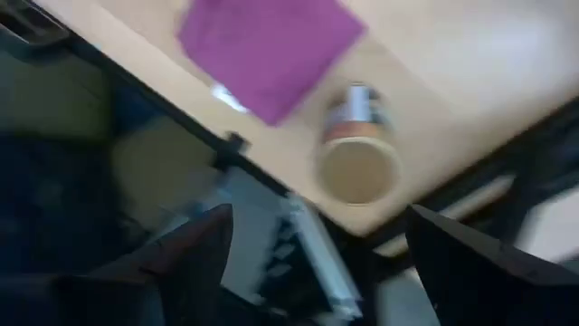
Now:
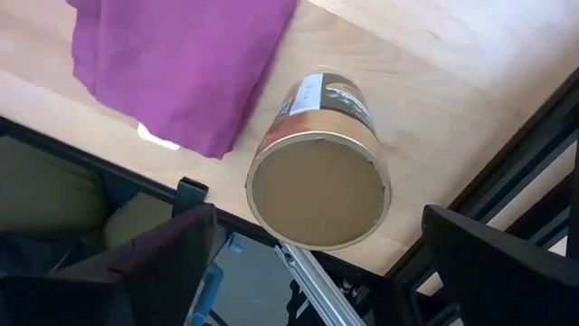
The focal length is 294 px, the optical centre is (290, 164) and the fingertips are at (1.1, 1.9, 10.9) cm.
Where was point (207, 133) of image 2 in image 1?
[274, 109]
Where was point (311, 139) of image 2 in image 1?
[364, 141]
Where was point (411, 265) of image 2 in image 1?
[382, 234]
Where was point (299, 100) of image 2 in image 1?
[354, 110]
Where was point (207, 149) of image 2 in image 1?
[271, 120]
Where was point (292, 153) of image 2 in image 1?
[351, 146]
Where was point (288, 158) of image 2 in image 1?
[348, 148]
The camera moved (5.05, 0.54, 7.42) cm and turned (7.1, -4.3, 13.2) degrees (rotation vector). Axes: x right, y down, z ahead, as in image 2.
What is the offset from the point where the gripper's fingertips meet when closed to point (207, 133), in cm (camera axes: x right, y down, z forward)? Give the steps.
Match in image 1: (274, 109)
Lens distortion: small
Corrected for the turn = (274, 109) rotated by (-7.1, 4.3, -13.2) degrees = (288, 148)
Disparity in x = 288 − 207 = 81 px
Pixels from centre = 288 − 290 = -2 px
Depth = (focal length × move right − pixels from centre × move ahead) ÷ disparity = (294 × 5.05 − (-2) × 7.42) ÷ 81 = (1484.7 − (-14.84)) ÷ 81 = 1499.54 ÷ 81 = 18.5 cm
Right of the camera = (x − centre x) × depth ÷ focal length = (207 − 290) × 18.5 ÷ 294 = -5.2 cm
Down from the camera = (y − centre y) × depth ÷ focal length = (133 − 164) × 18.5 ÷ 294 = -2.0 cm
Offset = (right, down, depth) − fingertips = (-5.2, -2.0, 18.5) − (1.1, 1.9, 10.9) = (-6.3, -3.9, 7.6) cm
Is that point where the fingertips would close? no
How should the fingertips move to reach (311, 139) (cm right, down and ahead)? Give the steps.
Match in image 1: (364, 141)
Lens distortion: small
Corrected for the turn = (364, 141) rotated by (-7.1, 4.3, -13.2) degrees = (384, 158)
Disparity in x = 384 − 311 = 73 px
Pixels from centre = 384 − 290 = 94 px
Depth = (focal length × move right − pixels from centre × move ahead) ÷ disparity = (294 × 5.05 − 94 × 7.42) ÷ 73 = (1484.7 − 697.48) ÷ 73 = 787.22 ÷ 73 = 10.8 cm
Right of the camera = (x − centre x) × depth ÷ focal length = (311 − 290) × 10.8 ÷ 294 = 0.8 cm
Down from the camera = (y − centre y) × depth ÷ focal length = (139 − 164) × 10.8 ÷ 294 = -0.9 cm
Offset = (right, down, depth) − fingertips = (0.8, -0.9, 10.8) − (1.1, 1.9, 10.9) = (-0.3, -2.8, -0.1) cm
Is that point where the fingertips would close? no
